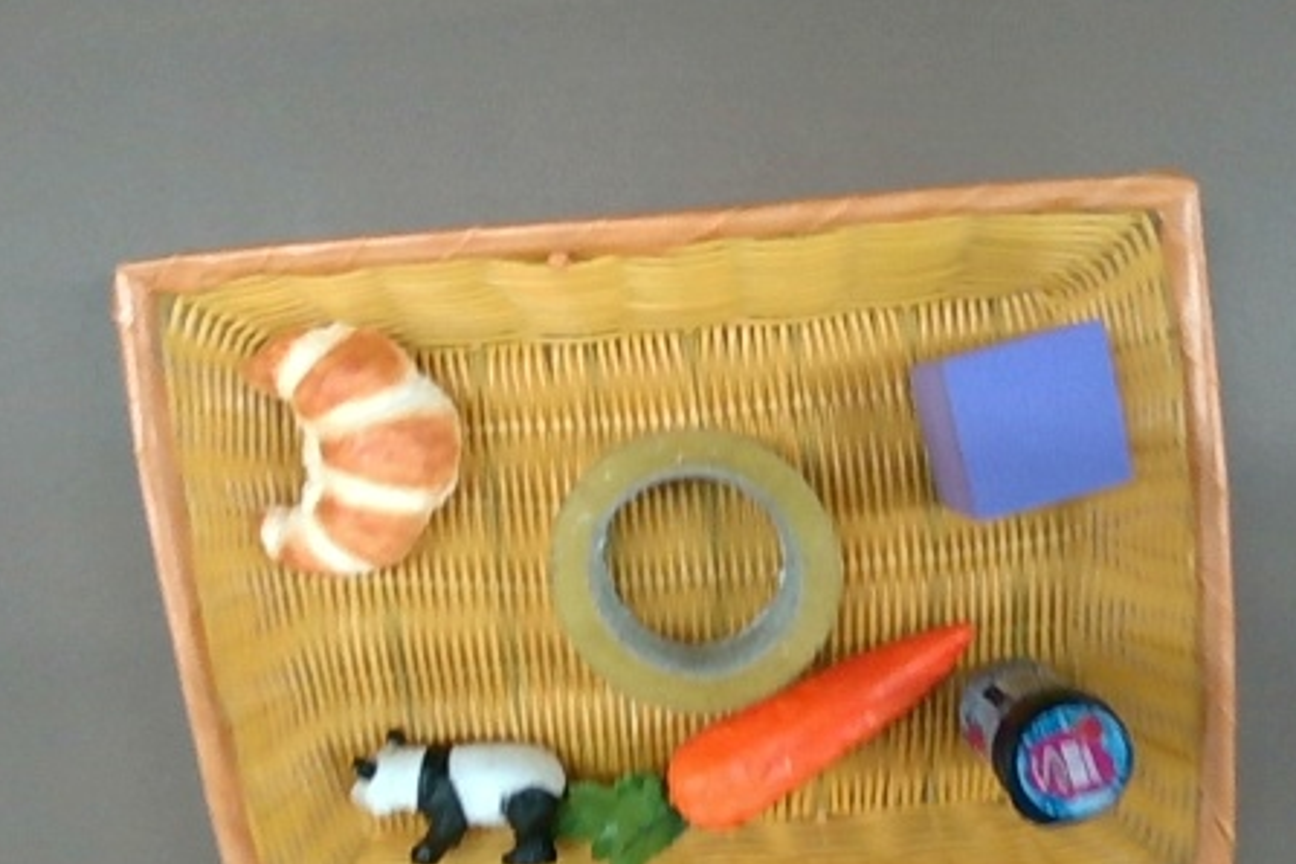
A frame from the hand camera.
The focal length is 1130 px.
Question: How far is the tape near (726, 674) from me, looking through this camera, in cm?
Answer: 44.8 centimeters.

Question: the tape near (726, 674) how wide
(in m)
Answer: Looks like 0.112 meters.

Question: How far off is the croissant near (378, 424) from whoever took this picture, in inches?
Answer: I'd estimate 16.6 inches.

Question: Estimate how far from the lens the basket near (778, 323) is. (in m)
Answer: I'd estimate 0.464 meters.

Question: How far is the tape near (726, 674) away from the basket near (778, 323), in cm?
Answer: Around 14.6 centimeters.

